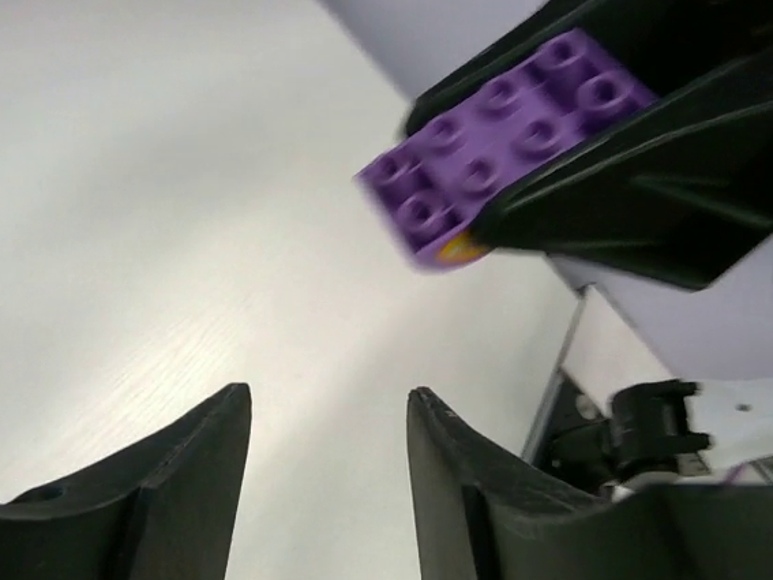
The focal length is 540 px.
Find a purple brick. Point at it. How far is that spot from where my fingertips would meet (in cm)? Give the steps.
Where the fingertips would meet: pixel (325, 396), depth ≈ 14.9 cm
Purple brick: pixel (570, 92), depth ≈ 12.4 cm
Forward = object depth - fingertip depth = 12.4 - 14.9 = -2.5 cm
Right of the fingertips ≈ 5.9 cm
Down from the fingertips ≈ -7.4 cm
Distance = √(forward² + right² + down²) = √((-2.5)² + 5.9² + (-7.4)²) = 9.8 cm
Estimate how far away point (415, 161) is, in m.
0.131
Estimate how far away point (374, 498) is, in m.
0.417
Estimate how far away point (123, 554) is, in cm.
6.7
